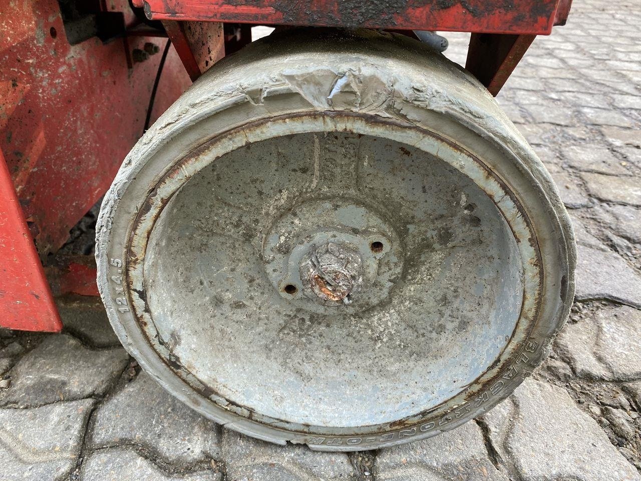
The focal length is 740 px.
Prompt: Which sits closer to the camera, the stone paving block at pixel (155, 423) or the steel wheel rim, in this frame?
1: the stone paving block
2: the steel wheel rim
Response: 2

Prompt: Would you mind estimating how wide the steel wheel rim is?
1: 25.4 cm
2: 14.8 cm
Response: 1

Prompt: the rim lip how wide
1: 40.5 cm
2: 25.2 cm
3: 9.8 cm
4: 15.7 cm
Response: 2

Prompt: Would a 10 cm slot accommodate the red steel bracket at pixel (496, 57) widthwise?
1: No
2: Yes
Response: 2

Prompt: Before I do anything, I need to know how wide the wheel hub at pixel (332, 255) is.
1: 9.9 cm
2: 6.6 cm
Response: 1

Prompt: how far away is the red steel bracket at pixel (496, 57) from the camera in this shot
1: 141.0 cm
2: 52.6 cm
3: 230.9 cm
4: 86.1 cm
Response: 2

